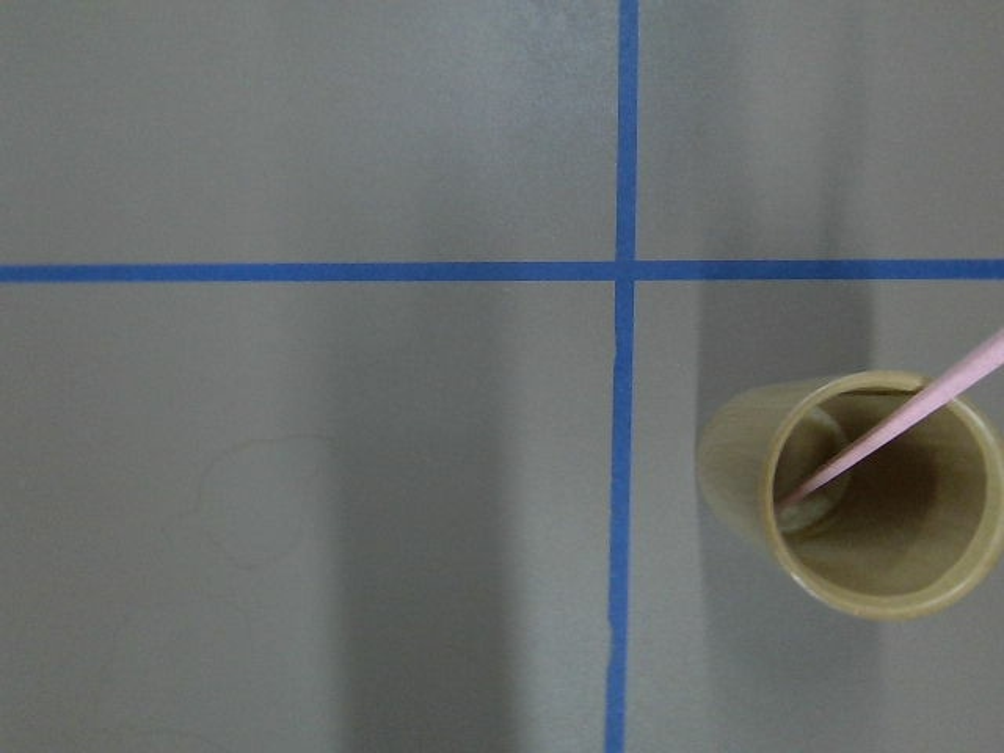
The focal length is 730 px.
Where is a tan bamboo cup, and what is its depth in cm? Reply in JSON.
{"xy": [894, 540], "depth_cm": 28.7}
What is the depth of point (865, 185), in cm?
36.8
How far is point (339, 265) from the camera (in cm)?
39.4
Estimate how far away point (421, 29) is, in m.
0.392
